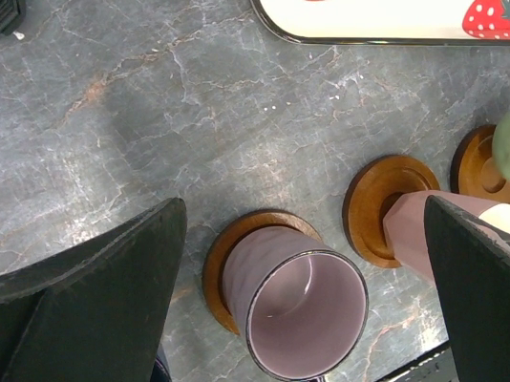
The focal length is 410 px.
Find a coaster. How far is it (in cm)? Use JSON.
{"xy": [395, 176], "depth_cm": 39.4}
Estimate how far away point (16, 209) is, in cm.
27.9
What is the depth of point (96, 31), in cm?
29.0
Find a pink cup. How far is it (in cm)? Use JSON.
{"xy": [294, 286], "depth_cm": 35.5}
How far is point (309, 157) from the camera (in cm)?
36.6
